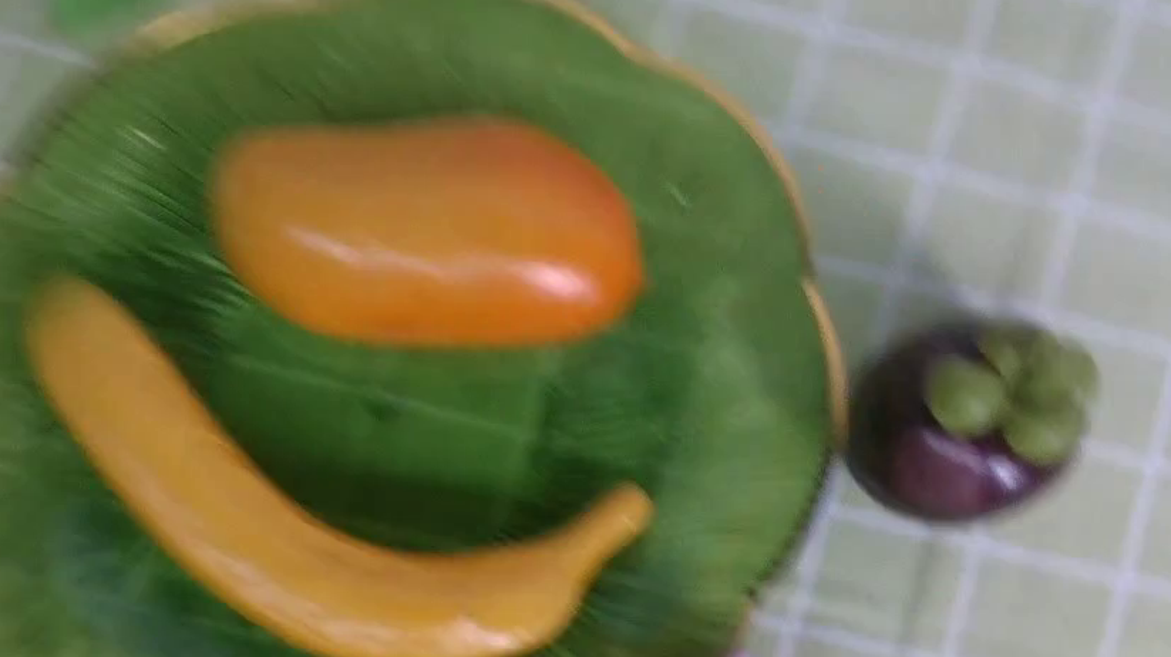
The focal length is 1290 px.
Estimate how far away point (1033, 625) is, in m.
0.398
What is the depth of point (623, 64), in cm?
37.5
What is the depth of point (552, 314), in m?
0.341
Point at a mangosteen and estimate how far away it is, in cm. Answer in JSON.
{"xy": [978, 394], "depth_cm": 34.9}
